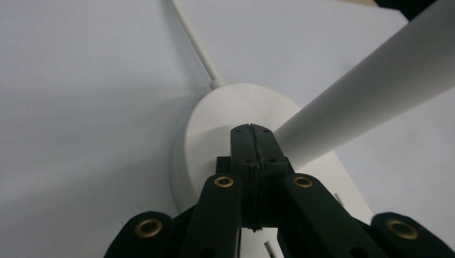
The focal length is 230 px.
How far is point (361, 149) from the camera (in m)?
0.220
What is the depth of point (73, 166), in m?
0.112
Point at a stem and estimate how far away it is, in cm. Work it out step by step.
Position in the image: (377, 90)
Opposite edges: (359, 64), (399, 114)
Size in the image = √((399 - 359)² + (114 - 64)²) = 64 px
True size ≈ 2.1 cm
Depth = focal length · true size / size in the image = 230 · 2.1 / 64 = 7.5 cm
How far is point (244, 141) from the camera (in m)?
0.090
